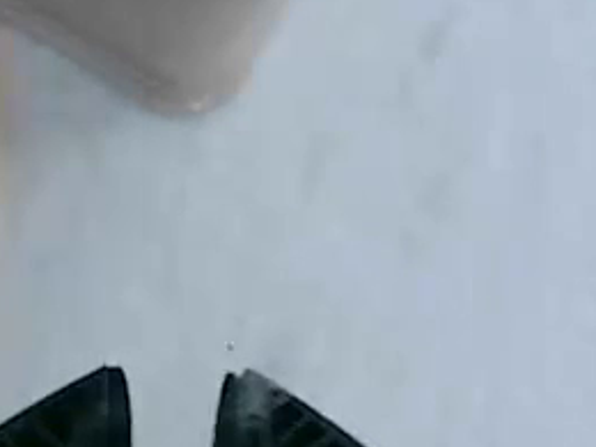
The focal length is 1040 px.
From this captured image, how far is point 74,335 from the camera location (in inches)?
10.08

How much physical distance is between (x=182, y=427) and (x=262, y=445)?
0.464ft

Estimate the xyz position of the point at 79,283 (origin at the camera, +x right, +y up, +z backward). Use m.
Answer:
(-0.055, -0.015, -0.259)

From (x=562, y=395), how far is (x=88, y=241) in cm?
13.1

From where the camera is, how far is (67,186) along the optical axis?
263mm

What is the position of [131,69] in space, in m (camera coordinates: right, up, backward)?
(-0.042, 0.039, -0.263)

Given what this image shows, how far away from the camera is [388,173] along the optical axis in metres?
0.285

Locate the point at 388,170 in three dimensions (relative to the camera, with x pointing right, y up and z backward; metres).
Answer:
(0.024, 0.014, -0.285)

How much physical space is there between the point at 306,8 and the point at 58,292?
10.3 centimetres

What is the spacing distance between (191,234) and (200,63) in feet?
0.151

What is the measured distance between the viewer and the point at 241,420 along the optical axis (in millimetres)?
127

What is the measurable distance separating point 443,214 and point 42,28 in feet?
0.382

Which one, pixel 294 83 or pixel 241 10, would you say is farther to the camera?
pixel 294 83

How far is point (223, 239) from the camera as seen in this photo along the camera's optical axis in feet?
0.886

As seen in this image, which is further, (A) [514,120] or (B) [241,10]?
(A) [514,120]

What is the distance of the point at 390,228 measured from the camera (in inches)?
11.09

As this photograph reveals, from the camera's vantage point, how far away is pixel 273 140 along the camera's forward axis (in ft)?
0.914

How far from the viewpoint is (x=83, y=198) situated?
0.864 ft

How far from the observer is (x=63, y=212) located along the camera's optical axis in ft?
0.857
